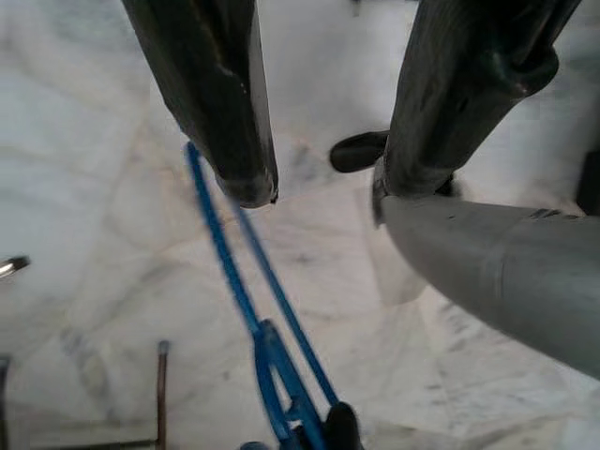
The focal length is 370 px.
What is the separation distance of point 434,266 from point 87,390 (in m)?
1.030

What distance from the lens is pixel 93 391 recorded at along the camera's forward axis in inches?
38.33

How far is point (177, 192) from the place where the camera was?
2.500 ft

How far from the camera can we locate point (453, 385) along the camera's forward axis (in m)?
1.048

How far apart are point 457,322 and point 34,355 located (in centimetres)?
106.4

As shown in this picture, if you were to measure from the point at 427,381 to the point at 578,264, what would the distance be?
0.970 metres

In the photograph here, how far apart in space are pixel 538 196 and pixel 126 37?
36.81 inches

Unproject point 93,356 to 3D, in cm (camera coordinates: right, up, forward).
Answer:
(-51.9, -31.6, 93.2)

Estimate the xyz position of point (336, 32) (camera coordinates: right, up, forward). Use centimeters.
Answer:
(6.4, 34.6, 64.4)

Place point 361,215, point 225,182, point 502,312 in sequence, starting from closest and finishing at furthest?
point 225,182 → point 502,312 → point 361,215

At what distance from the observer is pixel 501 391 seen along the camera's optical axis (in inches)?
42.09

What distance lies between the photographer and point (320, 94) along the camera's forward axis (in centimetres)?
68.7

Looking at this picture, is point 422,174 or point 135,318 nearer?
point 422,174

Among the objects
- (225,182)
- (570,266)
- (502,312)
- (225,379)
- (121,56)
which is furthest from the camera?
(225,379)

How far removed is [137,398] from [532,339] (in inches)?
41.08

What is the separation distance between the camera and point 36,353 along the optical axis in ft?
3.013

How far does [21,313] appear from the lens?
0.879 metres

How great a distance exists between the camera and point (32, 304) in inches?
34.31

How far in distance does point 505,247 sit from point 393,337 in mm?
795

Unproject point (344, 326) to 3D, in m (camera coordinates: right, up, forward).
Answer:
(0.113, -0.241, 0.938)

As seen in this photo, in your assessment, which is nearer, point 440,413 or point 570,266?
point 570,266

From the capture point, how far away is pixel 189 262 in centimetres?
84.4
